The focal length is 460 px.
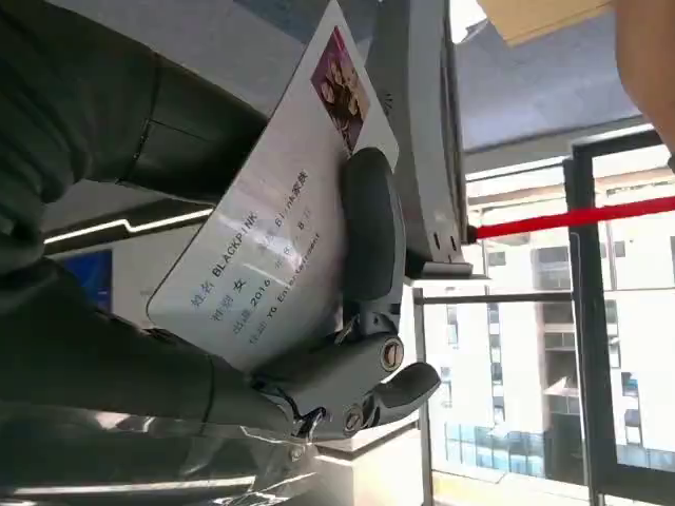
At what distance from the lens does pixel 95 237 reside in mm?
5124

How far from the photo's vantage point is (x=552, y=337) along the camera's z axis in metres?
3.226

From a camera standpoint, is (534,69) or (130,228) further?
(130,228)

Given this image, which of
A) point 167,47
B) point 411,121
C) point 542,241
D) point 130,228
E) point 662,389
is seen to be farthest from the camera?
point 130,228

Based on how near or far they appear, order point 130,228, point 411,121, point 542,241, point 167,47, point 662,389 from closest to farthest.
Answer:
point 411,121
point 167,47
point 662,389
point 542,241
point 130,228

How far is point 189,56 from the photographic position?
6.454 ft

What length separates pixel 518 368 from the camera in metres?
3.369

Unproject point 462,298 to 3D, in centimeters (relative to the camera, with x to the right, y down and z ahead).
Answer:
(102.1, 37.5, 367.6)

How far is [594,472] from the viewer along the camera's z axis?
2753 millimetres

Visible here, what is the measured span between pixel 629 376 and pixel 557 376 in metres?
0.483

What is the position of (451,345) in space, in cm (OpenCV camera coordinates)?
(94.6, 76.3, 371.8)

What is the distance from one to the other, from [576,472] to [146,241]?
4.185 m

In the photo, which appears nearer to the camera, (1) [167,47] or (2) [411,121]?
(2) [411,121]

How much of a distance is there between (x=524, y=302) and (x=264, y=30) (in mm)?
2612

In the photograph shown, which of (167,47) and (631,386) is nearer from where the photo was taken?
(167,47)

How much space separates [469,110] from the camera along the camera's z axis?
8.362 feet

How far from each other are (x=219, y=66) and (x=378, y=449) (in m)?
2.598

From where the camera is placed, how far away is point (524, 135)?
294.8cm

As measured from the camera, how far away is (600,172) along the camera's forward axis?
10.330ft

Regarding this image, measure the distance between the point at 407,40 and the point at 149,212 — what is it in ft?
12.901

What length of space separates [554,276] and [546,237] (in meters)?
0.300

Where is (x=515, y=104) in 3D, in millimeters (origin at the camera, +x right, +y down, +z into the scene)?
(989, -825, 2488)

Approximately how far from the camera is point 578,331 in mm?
2915
